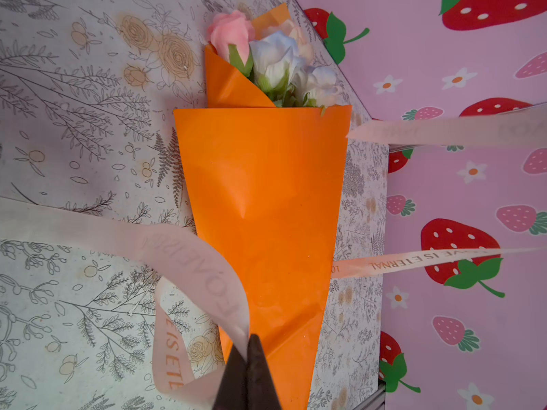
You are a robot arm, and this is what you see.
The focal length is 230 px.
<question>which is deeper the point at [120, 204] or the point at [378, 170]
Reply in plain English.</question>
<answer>The point at [378, 170] is the more distant one.</answer>
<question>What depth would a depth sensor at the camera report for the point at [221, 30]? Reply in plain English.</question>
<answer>Somewhere near 24.3 centimeters.</answer>
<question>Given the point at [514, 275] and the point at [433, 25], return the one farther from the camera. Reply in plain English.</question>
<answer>The point at [514, 275] is more distant.</answer>
